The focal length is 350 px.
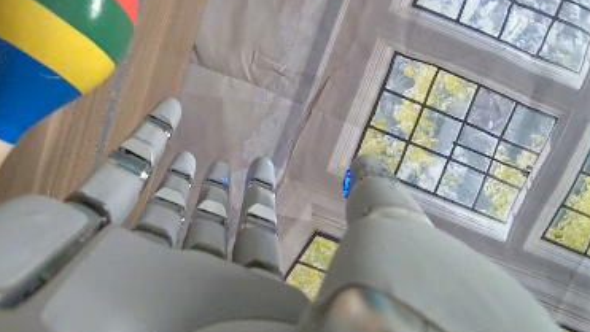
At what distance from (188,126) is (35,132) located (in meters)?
0.359

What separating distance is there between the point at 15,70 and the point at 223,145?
0.434 meters

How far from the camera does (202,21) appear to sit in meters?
0.537

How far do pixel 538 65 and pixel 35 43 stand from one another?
2.229 feet

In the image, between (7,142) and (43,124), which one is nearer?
(7,142)

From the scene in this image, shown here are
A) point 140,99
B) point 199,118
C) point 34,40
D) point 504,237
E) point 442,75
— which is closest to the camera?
point 34,40

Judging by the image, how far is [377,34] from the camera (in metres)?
0.564

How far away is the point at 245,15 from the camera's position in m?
0.543

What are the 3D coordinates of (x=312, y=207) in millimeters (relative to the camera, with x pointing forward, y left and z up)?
(574, -22, -61)

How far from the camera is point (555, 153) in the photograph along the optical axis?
0.638 metres

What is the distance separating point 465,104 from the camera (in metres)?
0.596

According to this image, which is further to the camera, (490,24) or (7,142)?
(490,24)

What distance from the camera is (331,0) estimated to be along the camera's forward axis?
55.3cm

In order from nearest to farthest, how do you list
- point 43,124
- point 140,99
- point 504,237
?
point 43,124 → point 140,99 → point 504,237

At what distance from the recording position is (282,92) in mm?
555

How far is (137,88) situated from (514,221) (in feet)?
1.985

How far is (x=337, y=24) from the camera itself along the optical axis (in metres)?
0.556

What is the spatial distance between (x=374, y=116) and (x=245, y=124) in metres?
0.197

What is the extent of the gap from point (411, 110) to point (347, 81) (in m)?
0.105

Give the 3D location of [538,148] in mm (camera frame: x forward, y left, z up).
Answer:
(631, -366, 24)

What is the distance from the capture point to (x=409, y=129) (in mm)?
584

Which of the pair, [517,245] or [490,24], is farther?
[517,245]

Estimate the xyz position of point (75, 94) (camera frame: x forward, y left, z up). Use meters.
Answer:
(0.132, 0.091, 0.028)
